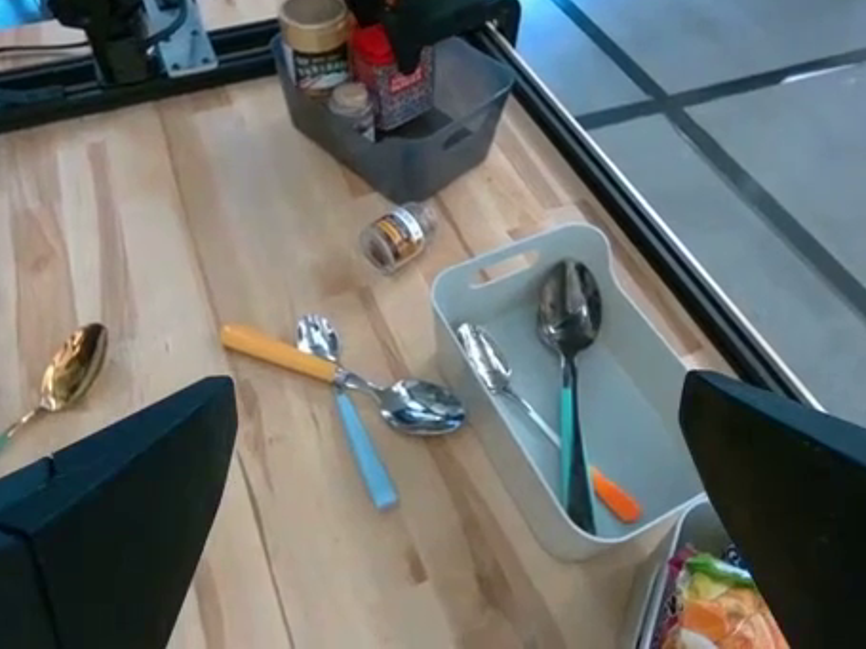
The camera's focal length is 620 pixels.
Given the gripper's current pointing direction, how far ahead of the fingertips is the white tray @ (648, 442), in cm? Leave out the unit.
27.0
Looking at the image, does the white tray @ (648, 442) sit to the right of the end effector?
Yes
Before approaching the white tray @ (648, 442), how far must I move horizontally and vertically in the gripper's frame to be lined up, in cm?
right by 14.9, down by 18.5
